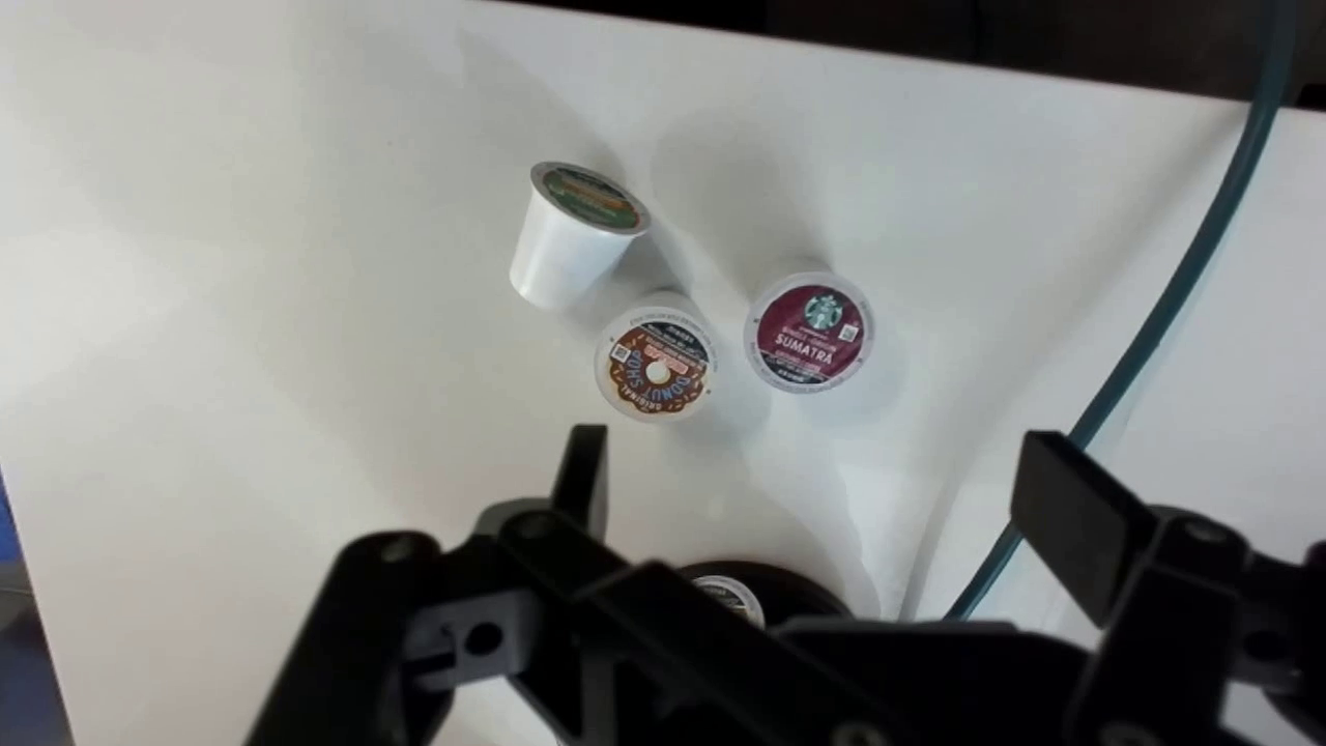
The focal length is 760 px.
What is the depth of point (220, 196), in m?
0.33
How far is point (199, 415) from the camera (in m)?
0.37
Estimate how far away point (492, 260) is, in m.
0.33
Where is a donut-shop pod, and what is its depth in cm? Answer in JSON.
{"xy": [656, 366], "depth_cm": 30.0}
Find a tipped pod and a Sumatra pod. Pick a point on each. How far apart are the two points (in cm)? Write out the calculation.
Tipped pod: pixel (573, 241), depth ≈ 28.1 cm
Sumatra pod: pixel (810, 333), depth ≈ 29.4 cm
Offset across the image ≈ 9.6 cm
Depth offset = 29.4 − 28.1 = 1.3 cm
Straight-line distance = √(offset across the image² + depth offset²) = √(9.6² + 1.3²) = 9.7 cm
